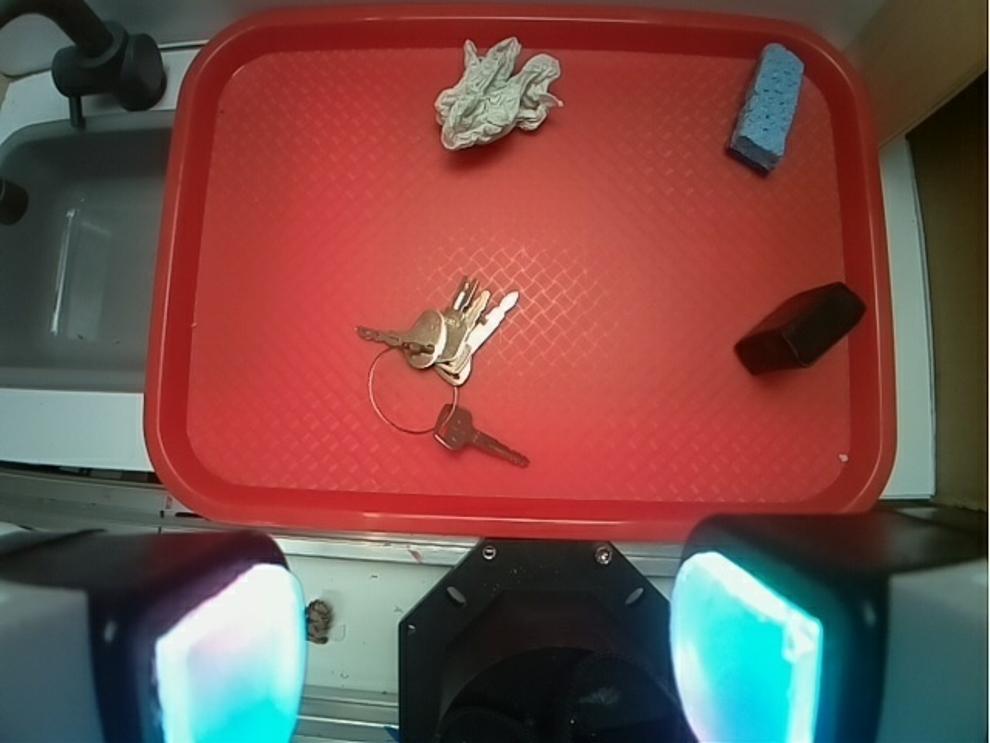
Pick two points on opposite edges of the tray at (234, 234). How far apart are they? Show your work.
Actual size ~ 42.1 cm
Opposite edges: (158, 262), (887, 281)
Apparent size = sqrt((887 - 158)**2 + (281 - 262)**2) = 729 px
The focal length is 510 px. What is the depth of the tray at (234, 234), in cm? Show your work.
Distance from the camera = focal length * actual size / apparent size = 510 * 42.1 / 729 = 29.5 cm
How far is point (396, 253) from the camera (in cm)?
29.4
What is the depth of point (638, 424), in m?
0.28
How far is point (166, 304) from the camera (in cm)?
27.8
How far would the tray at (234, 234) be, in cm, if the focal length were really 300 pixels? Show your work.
Distance from the camera = focal length * actual size / apparent size = 300 * 42.1 / 729 = 17.3 cm
